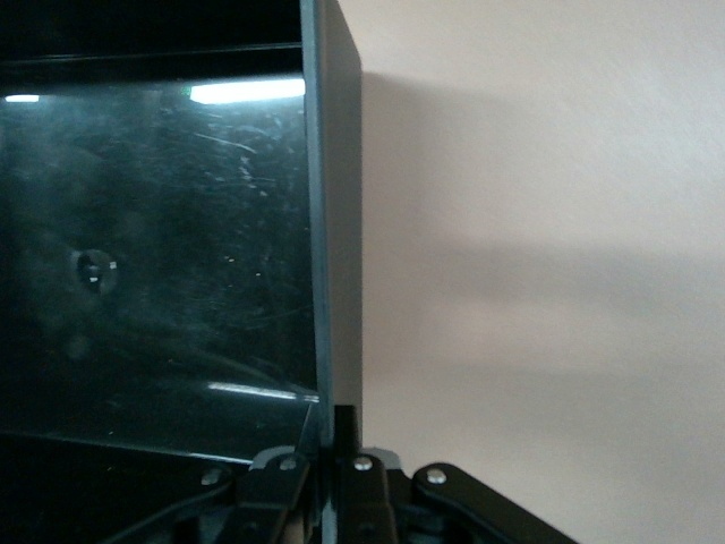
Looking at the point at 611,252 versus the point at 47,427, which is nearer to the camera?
the point at 611,252

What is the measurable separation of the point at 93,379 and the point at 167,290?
0.08 m

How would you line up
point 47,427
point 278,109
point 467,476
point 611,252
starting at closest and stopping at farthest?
point 467,476, point 278,109, point 611,252, point 47,427

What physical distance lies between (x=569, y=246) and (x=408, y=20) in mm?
144

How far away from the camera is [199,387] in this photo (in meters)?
0.25

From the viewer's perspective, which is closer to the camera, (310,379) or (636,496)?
(310,379)

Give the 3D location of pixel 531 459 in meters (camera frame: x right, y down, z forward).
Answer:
(0.103, 0.115, 0.270)

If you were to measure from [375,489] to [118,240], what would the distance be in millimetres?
205

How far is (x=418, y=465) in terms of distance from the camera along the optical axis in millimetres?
278

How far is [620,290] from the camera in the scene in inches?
9.47

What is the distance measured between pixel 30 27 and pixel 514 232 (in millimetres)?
244

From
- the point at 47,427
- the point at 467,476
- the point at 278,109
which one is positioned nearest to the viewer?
the point at 467,476

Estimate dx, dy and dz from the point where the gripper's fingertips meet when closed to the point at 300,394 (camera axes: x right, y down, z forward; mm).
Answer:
(-25, 7, 78)

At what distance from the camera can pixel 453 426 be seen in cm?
26.9

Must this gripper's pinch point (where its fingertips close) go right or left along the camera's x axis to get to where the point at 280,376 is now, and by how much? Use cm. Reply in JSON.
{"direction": "left", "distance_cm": 3.6}

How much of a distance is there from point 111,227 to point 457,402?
222 mm

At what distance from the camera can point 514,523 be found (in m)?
0.09

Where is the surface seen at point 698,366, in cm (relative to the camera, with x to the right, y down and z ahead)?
(19.0, 5.3, 24.8)

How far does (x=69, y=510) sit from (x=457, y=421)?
208 mm

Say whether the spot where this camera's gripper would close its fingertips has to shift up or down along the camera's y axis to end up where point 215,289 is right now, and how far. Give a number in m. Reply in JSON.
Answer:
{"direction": "up", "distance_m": 0.051}

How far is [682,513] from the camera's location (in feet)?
0.89

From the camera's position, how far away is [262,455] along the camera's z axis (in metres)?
0.12

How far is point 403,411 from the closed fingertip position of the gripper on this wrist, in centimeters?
11.4

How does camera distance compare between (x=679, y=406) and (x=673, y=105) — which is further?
(x=679, y=406)

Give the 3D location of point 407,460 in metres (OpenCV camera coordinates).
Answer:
(0.027, 0.119, 0.277)

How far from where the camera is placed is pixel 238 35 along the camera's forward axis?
188mm

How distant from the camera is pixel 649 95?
0.709 ft
